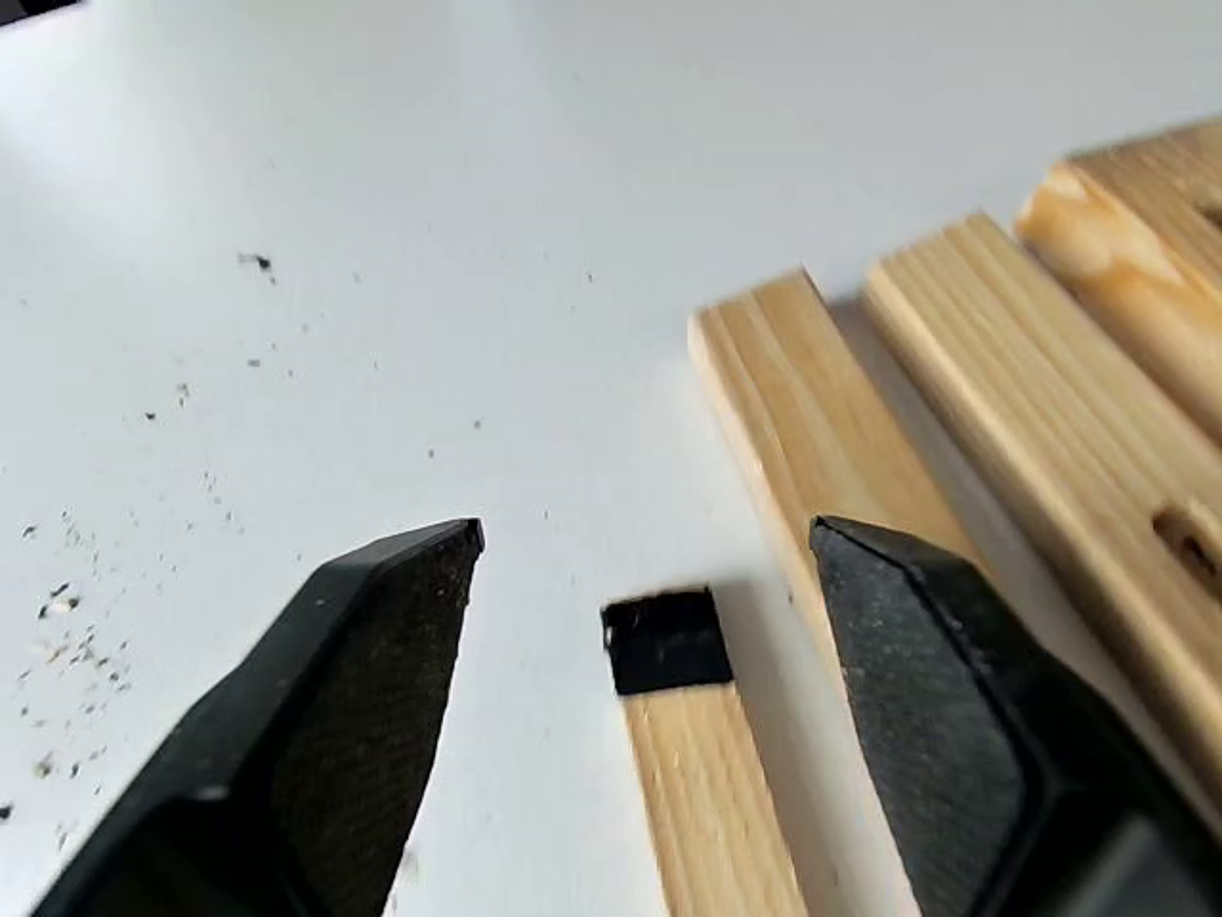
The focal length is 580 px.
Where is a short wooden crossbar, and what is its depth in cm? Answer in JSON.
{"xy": [713, 805], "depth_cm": 11.9}
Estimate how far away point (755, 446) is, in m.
0.151
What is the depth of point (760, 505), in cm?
15.1
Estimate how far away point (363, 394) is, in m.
0.193
